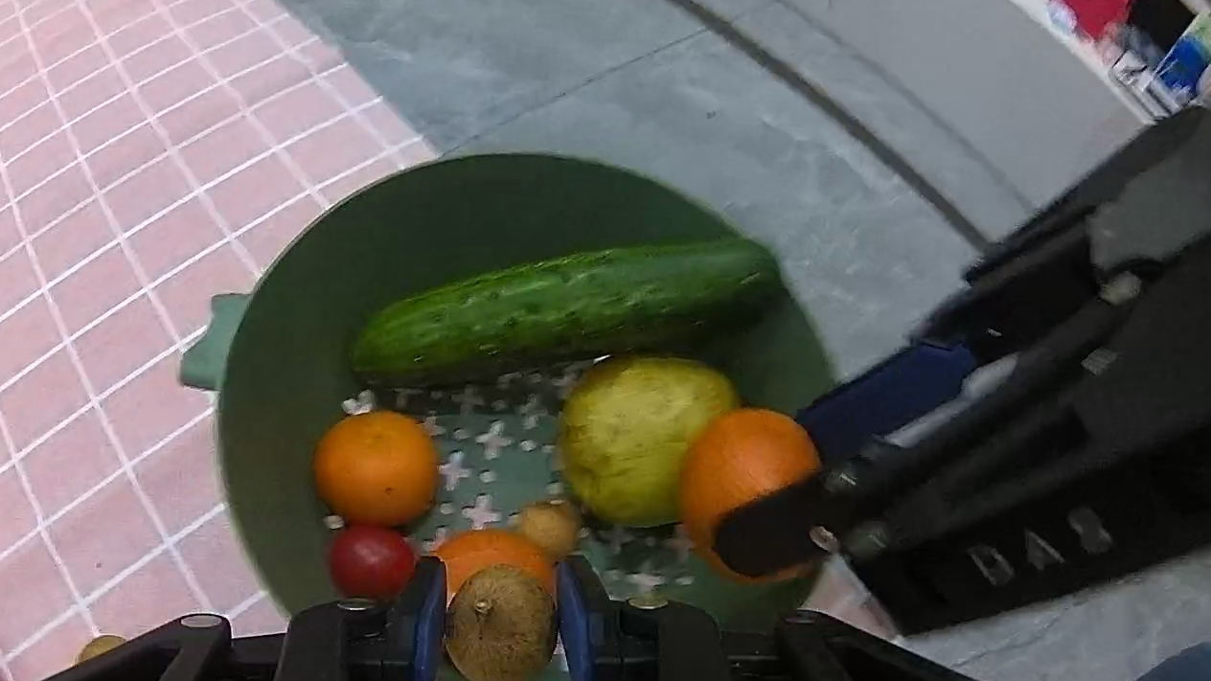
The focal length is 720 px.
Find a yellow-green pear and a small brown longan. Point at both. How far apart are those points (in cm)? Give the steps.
Yellow-green pear: at (640, 436), depth: about 20.4 cm
Small brown longan: at (550, 524), depth: about 22.4 cm
Gap in the image plane: about 3.8 cm
Depth gap = 22.4 - 20.4 = 2.0 cm
Distance = sqrt(gap in the image plane^2 + depth gap^2) = sqrt(3.8^2 + 2.0^2) = 4.3 cm
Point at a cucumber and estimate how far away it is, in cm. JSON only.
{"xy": [562, 311], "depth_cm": 21.0}
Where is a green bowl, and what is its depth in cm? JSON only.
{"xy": [313, 301], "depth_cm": 22.1}
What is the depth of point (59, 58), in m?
0.339
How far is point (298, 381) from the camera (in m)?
0.219
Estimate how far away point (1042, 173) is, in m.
0.916
